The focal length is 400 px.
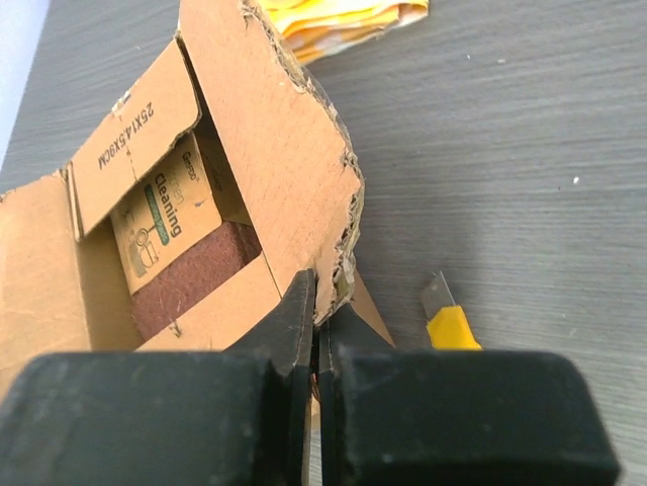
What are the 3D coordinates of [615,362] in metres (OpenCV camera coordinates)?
(0.138, 0.057, 0.187)

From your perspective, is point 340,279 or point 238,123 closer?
point 340,279

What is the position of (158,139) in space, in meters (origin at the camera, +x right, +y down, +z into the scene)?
(-0.105, -0.065, 0.249)

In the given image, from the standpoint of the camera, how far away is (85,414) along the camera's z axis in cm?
3.0

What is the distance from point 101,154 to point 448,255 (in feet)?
0.802

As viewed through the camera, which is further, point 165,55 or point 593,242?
point 165,55

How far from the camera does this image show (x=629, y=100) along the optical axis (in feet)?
0.684

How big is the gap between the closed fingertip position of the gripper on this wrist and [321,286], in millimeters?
31

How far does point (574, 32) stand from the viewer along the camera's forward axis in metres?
0.230

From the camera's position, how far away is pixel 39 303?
25.5 cm

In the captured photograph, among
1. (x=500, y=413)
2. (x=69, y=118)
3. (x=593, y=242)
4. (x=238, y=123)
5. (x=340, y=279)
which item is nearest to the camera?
(x=500, y=413)

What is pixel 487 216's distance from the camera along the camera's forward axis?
23.1 centimetres

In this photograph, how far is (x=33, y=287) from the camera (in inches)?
10.28

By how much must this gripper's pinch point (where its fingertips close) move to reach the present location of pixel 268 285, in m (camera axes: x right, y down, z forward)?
(-0.022, 0.001, 0.026)

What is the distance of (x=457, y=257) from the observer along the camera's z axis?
9.20 inches

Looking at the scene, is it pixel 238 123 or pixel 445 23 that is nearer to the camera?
pixel 238 123

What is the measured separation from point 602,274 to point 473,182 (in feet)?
0.273

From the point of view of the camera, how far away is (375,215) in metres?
0.266

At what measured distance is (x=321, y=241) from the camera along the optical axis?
130mm

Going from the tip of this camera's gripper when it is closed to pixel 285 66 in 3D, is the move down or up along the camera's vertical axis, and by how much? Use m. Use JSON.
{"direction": "up", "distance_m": 0.082}

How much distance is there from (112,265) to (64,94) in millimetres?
388

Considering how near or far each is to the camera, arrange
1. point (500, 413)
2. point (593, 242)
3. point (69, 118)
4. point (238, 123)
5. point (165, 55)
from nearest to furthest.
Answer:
1. point (500, 413)
2. point (238, 123)
3. point (593, 242)
4. point (165, 55)
5. point (69, 118)

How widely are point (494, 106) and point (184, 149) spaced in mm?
207

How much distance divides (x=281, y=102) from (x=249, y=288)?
8.3 cm

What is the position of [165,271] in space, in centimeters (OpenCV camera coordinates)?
(-10.7, 2.0, 26.4)

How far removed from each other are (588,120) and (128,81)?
0.462 meters

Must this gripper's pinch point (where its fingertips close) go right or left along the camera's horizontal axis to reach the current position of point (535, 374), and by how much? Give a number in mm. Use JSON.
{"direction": "right", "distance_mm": 20}
